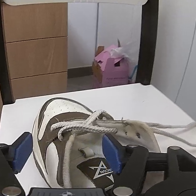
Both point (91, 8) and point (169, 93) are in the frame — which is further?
point (91, 8)

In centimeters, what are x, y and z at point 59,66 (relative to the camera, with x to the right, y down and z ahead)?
(-14.7, -12.2, 71.6)

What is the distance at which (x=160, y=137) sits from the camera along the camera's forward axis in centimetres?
30.0

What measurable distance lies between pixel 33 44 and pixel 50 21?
9.8cm

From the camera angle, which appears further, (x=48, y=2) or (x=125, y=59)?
(x=125, y=59)

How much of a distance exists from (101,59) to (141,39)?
0.485 m

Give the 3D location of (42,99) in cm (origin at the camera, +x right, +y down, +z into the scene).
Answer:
(-10.9, 0.3, 36.5)

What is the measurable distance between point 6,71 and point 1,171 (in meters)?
0.292

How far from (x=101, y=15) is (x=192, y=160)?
112.1 centimetres

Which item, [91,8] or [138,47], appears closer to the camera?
[138,47]

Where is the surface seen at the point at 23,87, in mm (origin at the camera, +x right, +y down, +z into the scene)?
(-287, -39, 698)

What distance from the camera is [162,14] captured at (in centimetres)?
63.1

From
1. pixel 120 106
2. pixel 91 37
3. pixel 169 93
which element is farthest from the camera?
pixel 91 37

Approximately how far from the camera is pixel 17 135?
0.904ft

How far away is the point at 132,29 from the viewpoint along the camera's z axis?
835mm

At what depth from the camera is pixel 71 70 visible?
4.114 feet

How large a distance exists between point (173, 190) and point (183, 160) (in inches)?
1.25

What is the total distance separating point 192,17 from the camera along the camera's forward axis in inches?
20.19

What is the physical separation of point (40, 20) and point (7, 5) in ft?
0.428

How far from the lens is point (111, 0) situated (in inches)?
13.27

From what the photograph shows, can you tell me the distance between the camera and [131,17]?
0.816m

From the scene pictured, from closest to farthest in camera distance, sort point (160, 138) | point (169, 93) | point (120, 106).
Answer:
point (160, 138), point (120, 106), point (169, 93)

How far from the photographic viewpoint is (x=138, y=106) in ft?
1.217
